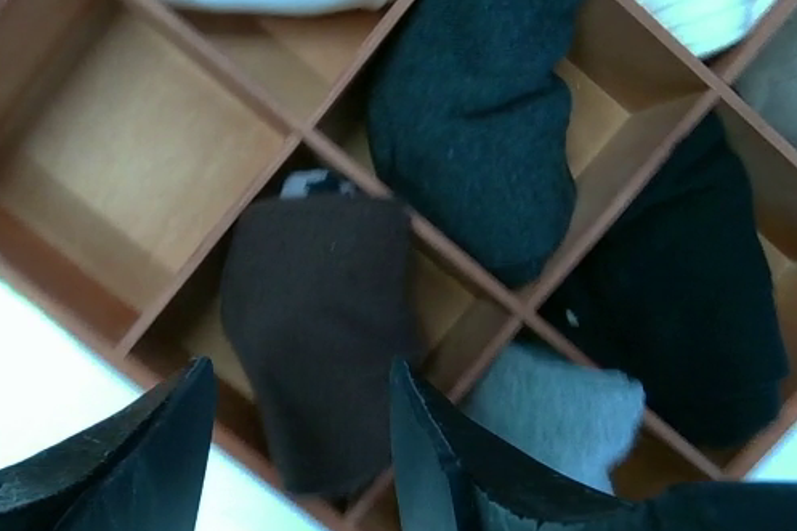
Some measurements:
To slide the wooden tray at column 93, row 145 away from the centre of the photo, which side of it should you push on, left or right?

right

A crop window starts centred on the image; to move it farther from the wooden tray at column 93, row 145, should it slide left or right?

right

